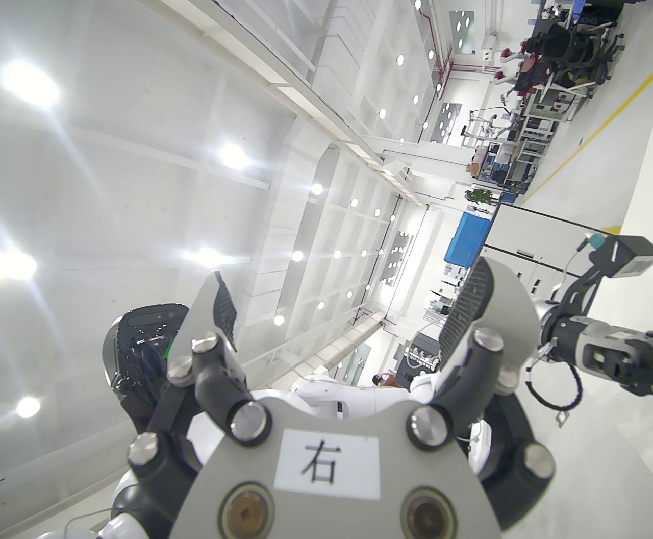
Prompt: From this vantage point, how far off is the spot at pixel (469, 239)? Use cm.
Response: 204.3 centimetres.

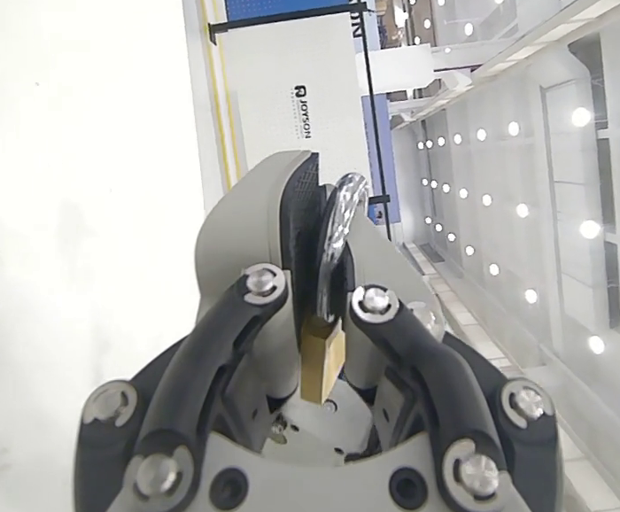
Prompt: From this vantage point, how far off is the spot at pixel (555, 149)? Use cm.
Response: 520.0 centimetres.

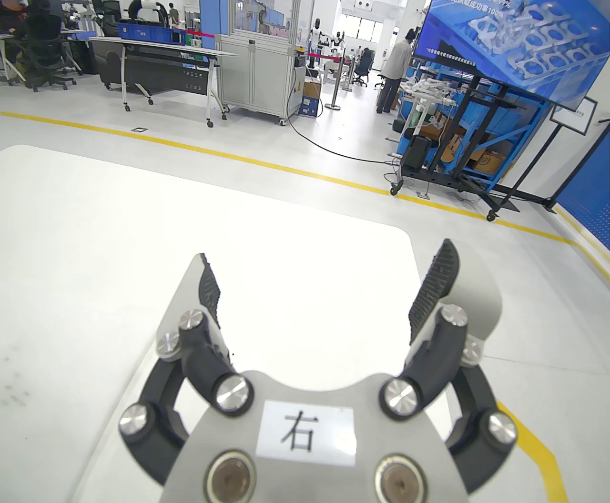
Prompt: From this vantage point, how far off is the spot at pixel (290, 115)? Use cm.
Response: 330.5 centimetres.

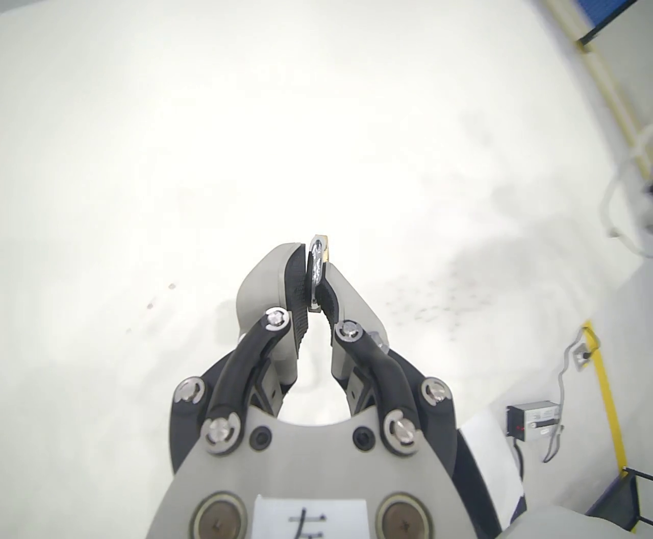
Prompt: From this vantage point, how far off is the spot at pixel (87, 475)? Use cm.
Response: 17.9 centimetres.

